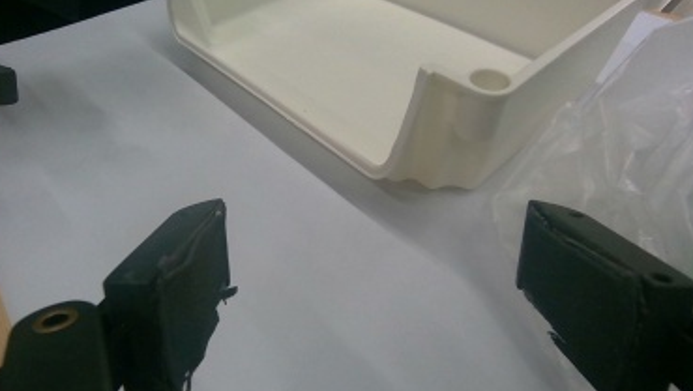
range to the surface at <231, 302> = 19.1 cm
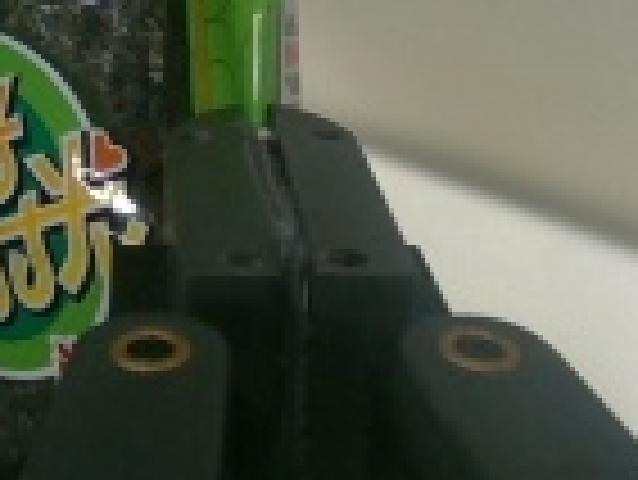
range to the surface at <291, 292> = 8.1 cm
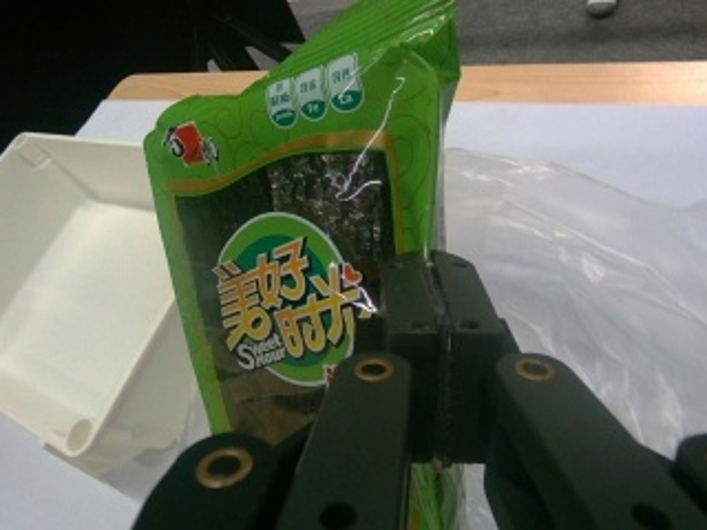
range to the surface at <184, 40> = 135.6 cm
